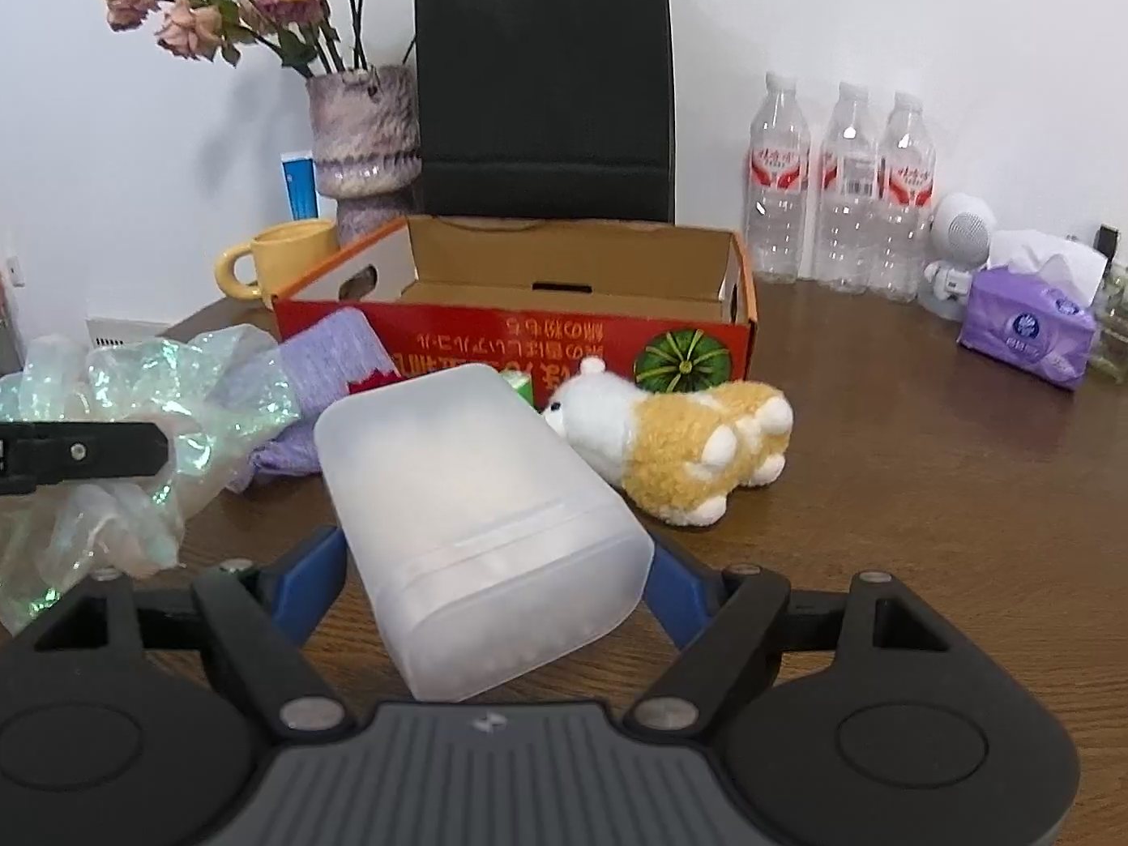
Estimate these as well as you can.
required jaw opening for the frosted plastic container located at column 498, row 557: 5.4 centimetres
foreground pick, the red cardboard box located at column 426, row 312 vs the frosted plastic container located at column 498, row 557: the frosted plastic container
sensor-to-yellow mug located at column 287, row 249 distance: 57.3 centimetres
